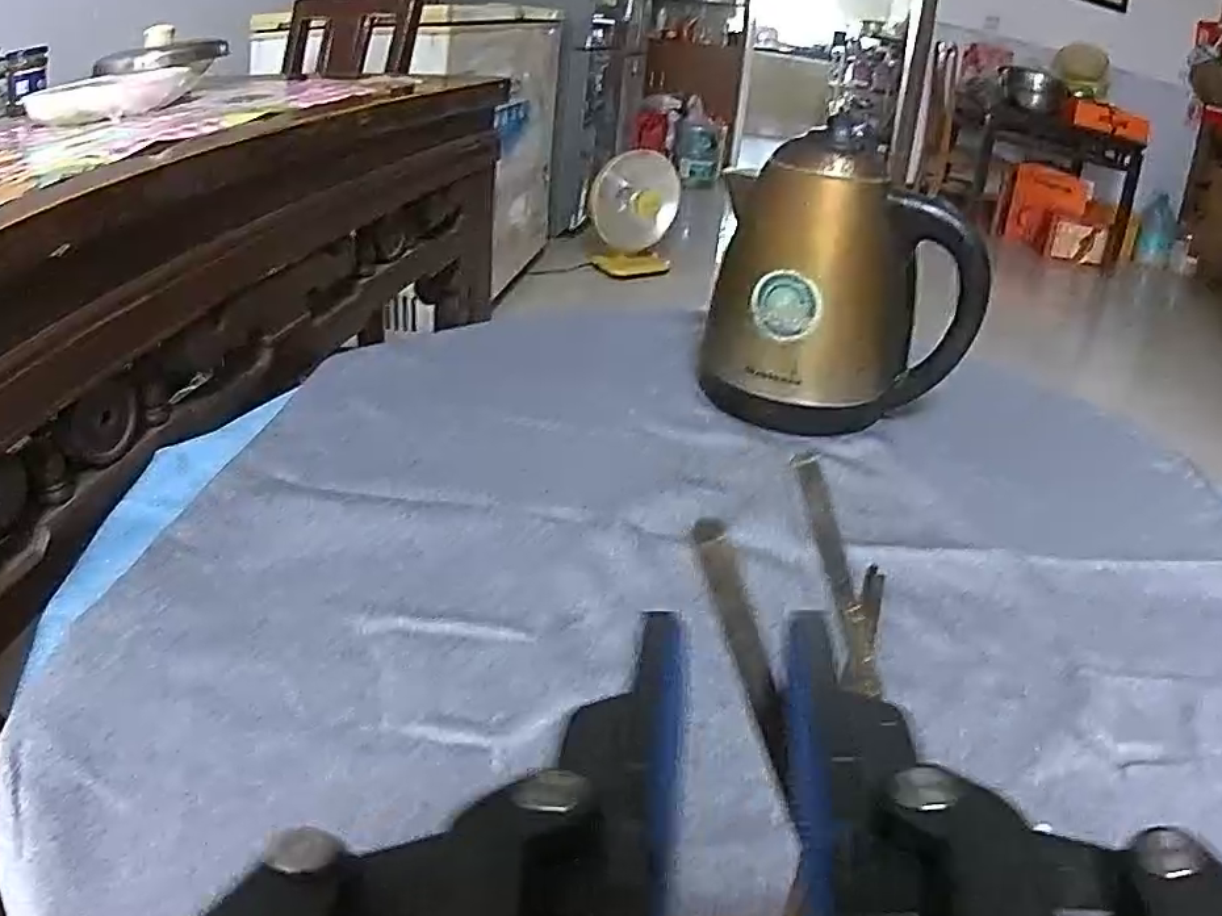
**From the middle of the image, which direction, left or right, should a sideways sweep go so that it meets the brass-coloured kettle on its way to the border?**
right

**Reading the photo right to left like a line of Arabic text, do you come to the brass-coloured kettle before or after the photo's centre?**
before

